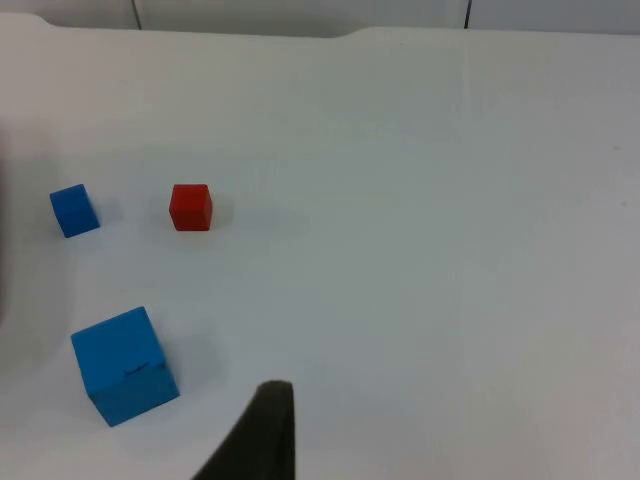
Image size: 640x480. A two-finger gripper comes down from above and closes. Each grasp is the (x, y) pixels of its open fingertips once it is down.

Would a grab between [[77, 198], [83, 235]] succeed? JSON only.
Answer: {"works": true}

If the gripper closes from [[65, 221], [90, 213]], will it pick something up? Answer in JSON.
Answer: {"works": false, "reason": "too_narrow"}

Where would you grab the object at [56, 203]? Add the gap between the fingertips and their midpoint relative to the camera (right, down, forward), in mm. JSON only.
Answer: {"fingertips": [[47, 226], [108, 207]], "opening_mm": 52, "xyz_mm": [-206, -34, 526]}

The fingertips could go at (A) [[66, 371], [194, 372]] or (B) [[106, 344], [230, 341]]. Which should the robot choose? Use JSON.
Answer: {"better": "A", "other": "finger_hits_object"}

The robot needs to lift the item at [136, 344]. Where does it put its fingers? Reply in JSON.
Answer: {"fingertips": [[75, 395], [180, 349]]}

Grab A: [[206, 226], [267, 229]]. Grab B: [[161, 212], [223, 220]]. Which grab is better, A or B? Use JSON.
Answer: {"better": "B", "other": "finger_hits_object"}

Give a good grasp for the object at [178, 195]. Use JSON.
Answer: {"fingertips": [[163, 214], [223, 214]]}

